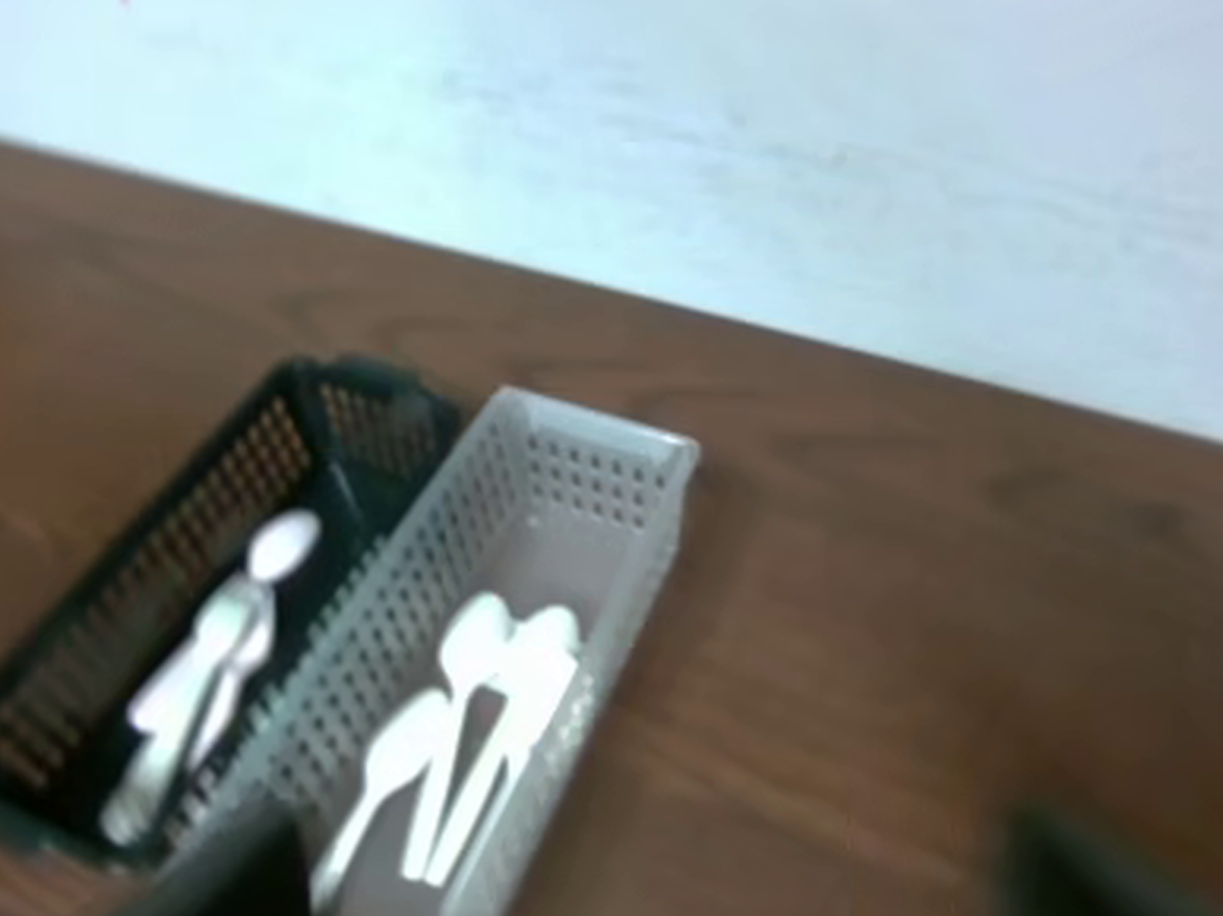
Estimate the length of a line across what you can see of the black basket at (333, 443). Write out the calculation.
Actual size ≈ 30.0 cm
Edge pixels: (15, 848), (356, 361)
Apparent size = √((356 - 15)² + (848 - 361)²) = 595 px
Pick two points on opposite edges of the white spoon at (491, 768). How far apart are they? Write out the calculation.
Actual size ≈ 16.2 cm
Edge pixels: (437, 887), (564, 611)
Apparent size = √((564 - 437)² + (887 - 611)²) = 304 px
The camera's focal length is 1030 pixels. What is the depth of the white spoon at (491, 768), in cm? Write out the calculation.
Depth = focal length × actual size / apparent size = 1030 × 16.2 / 304 = 54.9 cm
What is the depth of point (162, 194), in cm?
88.9
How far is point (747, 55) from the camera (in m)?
0.596
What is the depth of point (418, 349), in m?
0.750
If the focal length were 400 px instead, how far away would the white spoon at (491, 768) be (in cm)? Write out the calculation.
Depth = focal length × actual size / apparent size = 400 × 16.2 / 304 = 21.3 cm
